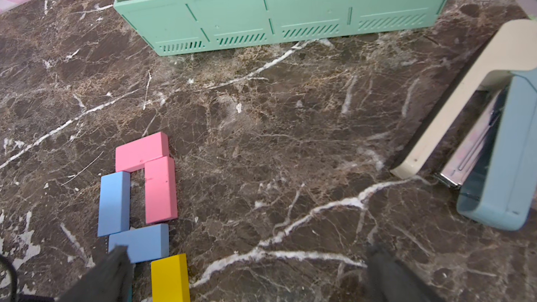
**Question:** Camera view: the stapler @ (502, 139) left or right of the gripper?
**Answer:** right

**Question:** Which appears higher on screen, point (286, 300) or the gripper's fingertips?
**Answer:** the gripper's fingertips

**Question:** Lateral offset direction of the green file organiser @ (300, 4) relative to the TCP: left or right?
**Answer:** right

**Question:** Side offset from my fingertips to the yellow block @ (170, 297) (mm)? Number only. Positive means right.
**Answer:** -70

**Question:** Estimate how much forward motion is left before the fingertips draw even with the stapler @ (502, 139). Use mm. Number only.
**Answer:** 98

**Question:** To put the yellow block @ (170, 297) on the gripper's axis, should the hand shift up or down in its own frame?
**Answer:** down

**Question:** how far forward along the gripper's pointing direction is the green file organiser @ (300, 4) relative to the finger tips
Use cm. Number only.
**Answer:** 20.8

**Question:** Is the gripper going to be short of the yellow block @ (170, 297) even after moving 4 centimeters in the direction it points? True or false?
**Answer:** true

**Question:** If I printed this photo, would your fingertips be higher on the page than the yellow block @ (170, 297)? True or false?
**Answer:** true

